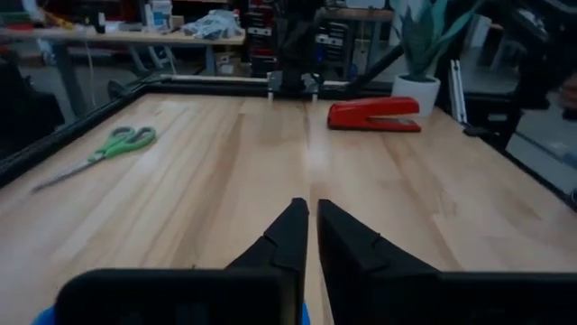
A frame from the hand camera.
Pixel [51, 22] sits 80 inches from the camera.
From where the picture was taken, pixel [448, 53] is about 26 inches away.
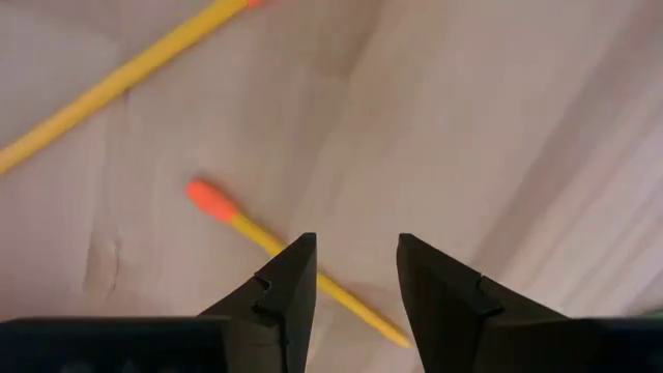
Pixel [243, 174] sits 6 inches from the camera.
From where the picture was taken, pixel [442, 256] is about 3 inches away.
